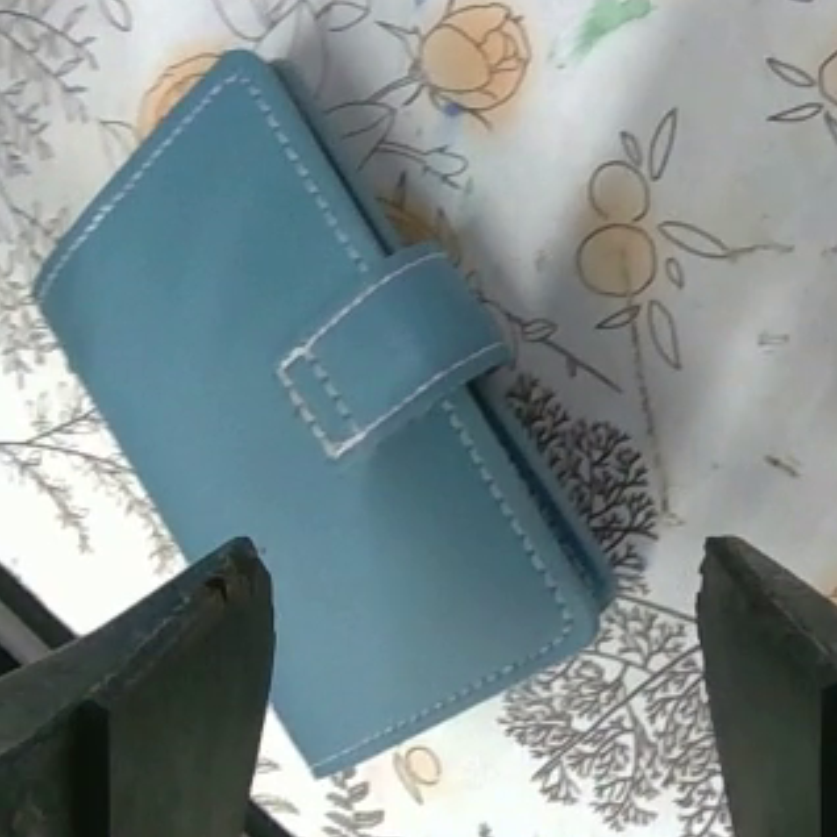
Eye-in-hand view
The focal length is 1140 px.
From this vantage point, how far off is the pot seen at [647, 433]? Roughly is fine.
No pot in view
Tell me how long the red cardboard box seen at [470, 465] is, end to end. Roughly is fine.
No red cardboard box visible
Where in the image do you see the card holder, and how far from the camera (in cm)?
[309, 422], 18 centimetres
